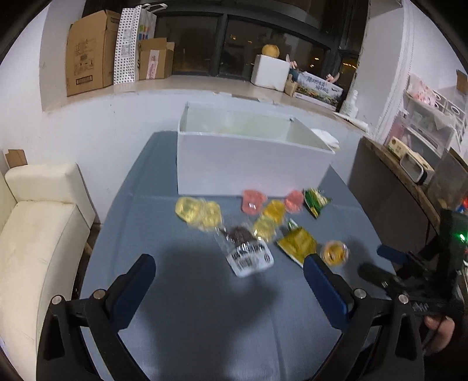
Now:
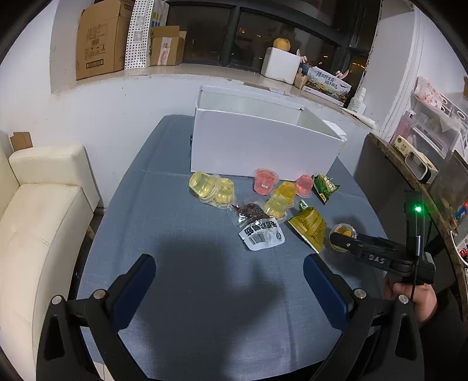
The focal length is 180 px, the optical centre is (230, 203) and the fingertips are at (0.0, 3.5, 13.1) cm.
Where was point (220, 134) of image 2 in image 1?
[204, 157]
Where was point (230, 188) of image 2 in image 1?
[217, 212]
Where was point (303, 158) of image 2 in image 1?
[292, 173]
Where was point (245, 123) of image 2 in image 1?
[231, 145]
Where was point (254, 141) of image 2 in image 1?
[240, 161]
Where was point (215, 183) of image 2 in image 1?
[200, 208]
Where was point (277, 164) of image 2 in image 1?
[265, 181]
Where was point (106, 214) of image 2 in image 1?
[101, 231]
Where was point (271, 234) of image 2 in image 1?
[258, 258]
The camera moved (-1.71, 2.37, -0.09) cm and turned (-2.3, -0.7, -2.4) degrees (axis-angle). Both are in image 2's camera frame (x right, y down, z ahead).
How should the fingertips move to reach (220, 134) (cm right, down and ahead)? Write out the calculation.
Match in image 1: (204, 157)
Lens distortion: too large to triangulate
Estimated depth ≈ 26.5 cm
Right of the camera ≈ -1.7 cm
Down from the camera ≈ -10.6 cm
From the fingertips = (right, down, depth) − fingertips = (-1.7, -10.6, 26.5) − (0.0, 3.5, 13.1) = (-1.7, -14.1, 13.4) cm
Between the fingers? no
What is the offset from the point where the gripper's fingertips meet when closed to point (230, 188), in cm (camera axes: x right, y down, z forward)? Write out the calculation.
Match in image 1: (217, 212)
Lens distortion: small
Without the rotation = (217, 212) rotated by (2.3, 0.7, 2.4) degrees = (219, 204)
Disparity in y = 204 − 188 = 16 px
Pixels from centre = 204 − 203 = 1 px
Depth = (focal length × move down − pixels from centre × move ahead) ÷ disparity = (180 × 2.37 − 1 × (-0.09)) ÷ 16 = (426.6 − (-0.09)) ÷ 16 = 426.69 ÷ 16 = 26.7 cm
Right of the camera = (x − centre x) × depth ÷ focal length = (230 − 230) × 26.7 ÷ 180 = 0.0 cm
Down from the camera = (y − centre y) × depth ÷ focal length = (188 − 203) × 26.7 ÷ 180 = -2.2 cm
From the fingertips = (right, down, depth) − fingertips = (0.0, -2.2, 26.7) − (0.0, 3.5, 13.1) = (0.0, -5.7, 13.6) cm
Between the fingers? no
